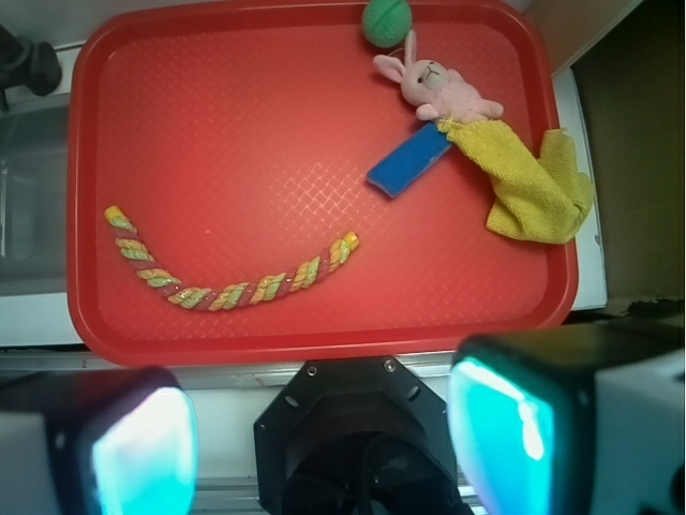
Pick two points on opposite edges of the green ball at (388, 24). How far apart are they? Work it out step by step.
Real size ≈ 4.0 cm
Edge pixels: (361, 24), (411, 24)
Apparent size = 411 - 361 = 50 px
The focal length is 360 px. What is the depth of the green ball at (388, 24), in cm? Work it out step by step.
Distance from the camera = focal length * real size / apparent size = 360 * 4.0 / 50 = 28.8 cm
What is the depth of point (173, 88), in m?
0.296
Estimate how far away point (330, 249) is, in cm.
28.7
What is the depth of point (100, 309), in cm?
28.3
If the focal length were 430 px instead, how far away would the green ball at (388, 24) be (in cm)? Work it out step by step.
Distance from the camera = focal length * real size / apparent size = 430 * 4.0 / 50 = 34.4 cm
